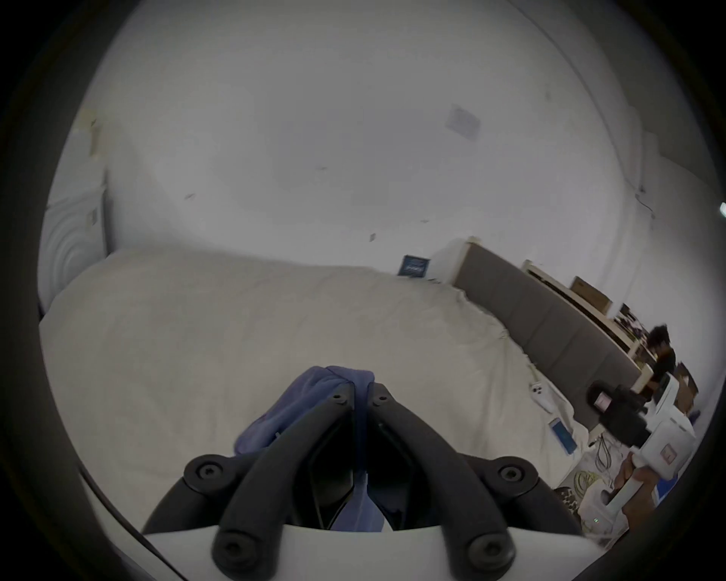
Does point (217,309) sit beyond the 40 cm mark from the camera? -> Yes.
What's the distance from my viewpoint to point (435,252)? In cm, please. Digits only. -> 125.2
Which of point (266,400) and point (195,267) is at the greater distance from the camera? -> point (195,267)
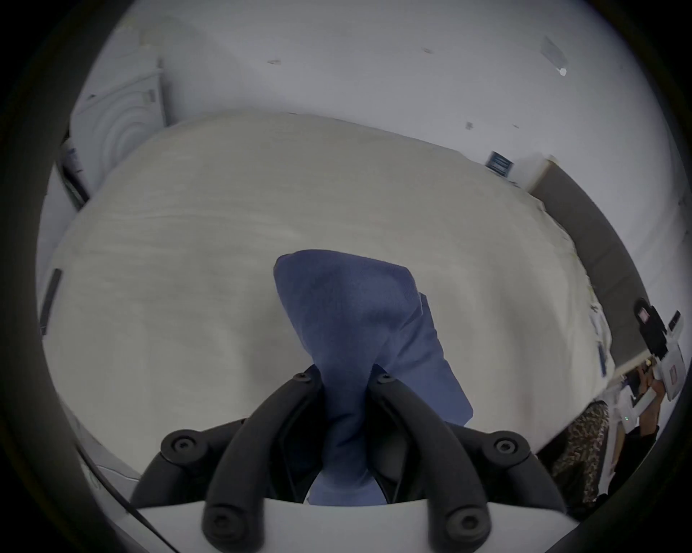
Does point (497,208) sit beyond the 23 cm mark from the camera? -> Yes.
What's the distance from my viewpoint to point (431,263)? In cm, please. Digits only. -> 32.0
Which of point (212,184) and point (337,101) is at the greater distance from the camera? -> point (337,101)
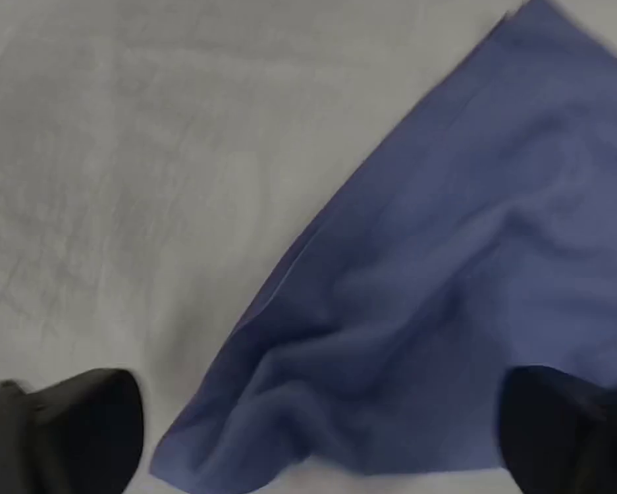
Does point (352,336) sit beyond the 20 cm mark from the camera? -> No.
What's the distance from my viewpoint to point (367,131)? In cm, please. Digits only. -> 20.8
